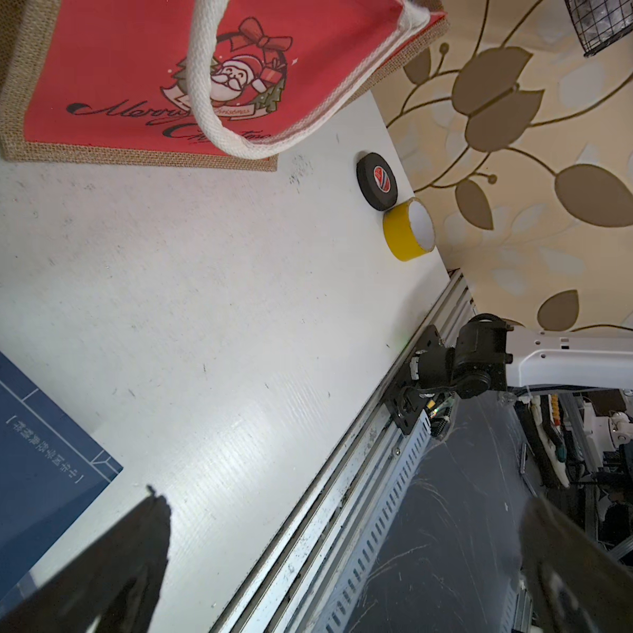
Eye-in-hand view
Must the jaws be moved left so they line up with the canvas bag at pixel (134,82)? yes
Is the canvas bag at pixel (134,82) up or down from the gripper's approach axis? up
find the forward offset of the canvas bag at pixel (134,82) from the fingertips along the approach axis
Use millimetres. 214
